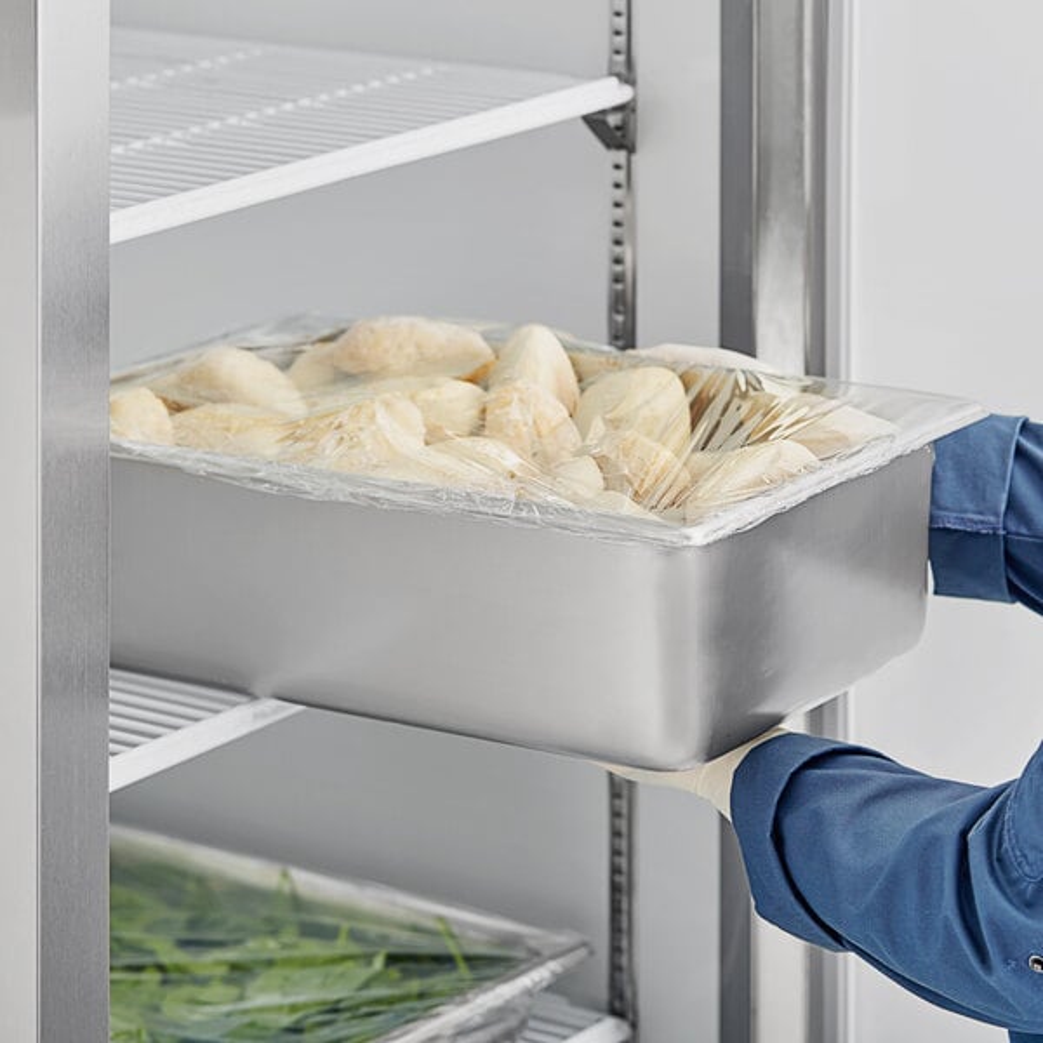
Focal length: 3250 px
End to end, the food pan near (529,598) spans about 0.52 metres.
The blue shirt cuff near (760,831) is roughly 0.13 metres across.
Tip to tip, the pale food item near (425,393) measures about 0.12 metres.
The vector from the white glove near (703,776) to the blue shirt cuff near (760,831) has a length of 0.09 metres.
